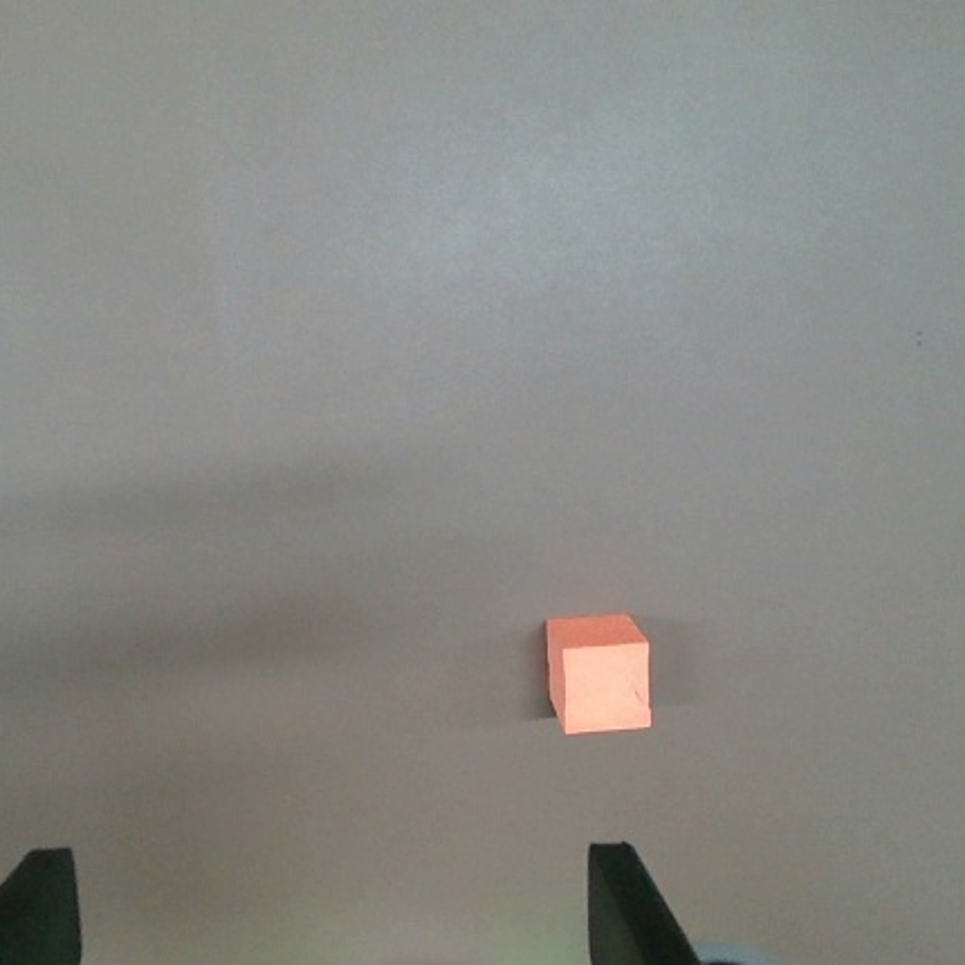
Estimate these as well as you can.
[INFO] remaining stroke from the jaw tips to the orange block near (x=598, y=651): 41.3 centimetres.
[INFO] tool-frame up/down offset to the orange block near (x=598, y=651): 6.2 centimetres down.
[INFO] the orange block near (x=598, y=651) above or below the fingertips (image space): Above.
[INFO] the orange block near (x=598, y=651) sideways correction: 15.3 centimetres to the right.
